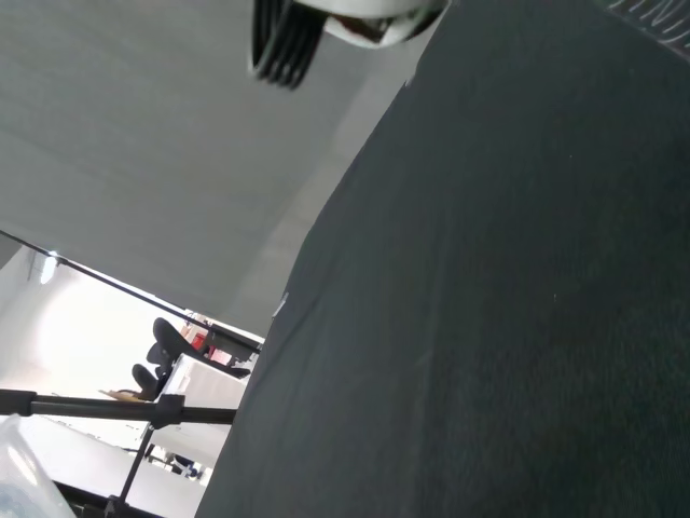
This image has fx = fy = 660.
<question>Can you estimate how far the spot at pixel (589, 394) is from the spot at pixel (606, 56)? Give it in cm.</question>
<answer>Around 16.2 centimetres.</answer>
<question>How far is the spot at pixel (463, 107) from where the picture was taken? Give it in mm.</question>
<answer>Around 469 millimetres.</answer>
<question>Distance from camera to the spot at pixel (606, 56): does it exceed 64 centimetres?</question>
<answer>No.</answer>
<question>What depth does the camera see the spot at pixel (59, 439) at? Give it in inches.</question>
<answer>Around 82.3 inches.</answer>
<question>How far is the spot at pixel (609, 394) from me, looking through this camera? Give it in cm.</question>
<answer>Around 16.8 centimetres.</answer>
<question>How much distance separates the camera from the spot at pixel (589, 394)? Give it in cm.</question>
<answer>Around 17.5 centimetres.</answer>
